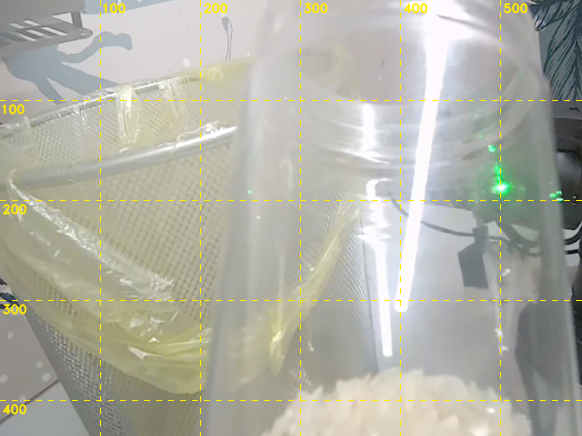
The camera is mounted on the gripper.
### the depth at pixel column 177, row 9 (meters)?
0.777

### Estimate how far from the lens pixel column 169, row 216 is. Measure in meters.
0.285

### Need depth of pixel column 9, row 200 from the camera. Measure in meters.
0.281

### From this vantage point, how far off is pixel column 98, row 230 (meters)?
0.286

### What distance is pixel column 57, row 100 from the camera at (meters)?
0.682

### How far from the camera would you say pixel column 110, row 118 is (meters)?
0.489

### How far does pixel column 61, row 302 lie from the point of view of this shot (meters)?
0.298

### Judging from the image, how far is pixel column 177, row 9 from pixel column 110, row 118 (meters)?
0.348

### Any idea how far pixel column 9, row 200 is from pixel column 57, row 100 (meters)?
0.442

